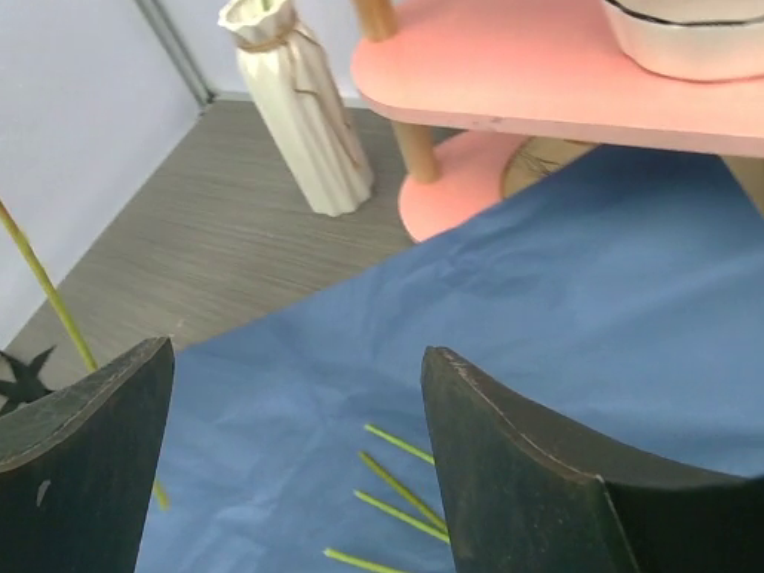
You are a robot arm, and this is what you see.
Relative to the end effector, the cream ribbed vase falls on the left.
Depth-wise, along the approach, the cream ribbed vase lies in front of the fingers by 40 centimeters.
